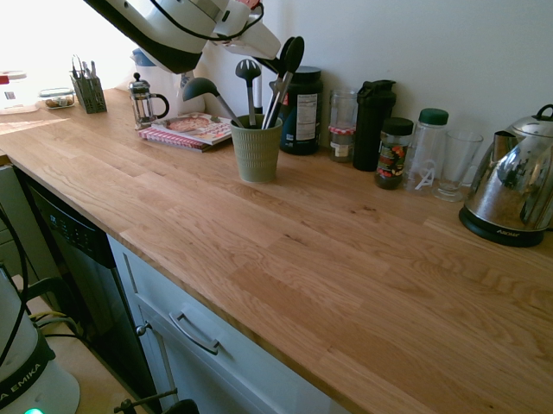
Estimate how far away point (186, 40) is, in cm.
54.1
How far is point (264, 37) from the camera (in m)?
0.64
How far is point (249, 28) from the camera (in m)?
0.62
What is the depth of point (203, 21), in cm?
54.1
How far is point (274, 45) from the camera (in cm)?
65.1
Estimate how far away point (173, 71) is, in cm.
57.2
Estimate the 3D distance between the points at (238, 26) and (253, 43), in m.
0.04
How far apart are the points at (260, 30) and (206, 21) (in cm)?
12.3
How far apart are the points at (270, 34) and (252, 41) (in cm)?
3.7
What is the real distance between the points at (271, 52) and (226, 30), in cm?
9.1
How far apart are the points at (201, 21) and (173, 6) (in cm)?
4.6
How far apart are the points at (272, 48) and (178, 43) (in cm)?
19.1
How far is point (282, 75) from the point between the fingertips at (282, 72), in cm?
1.5
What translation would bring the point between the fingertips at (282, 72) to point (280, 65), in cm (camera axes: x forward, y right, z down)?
-2.8, -0.6, -0.7
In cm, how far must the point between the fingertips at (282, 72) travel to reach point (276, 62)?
4.1
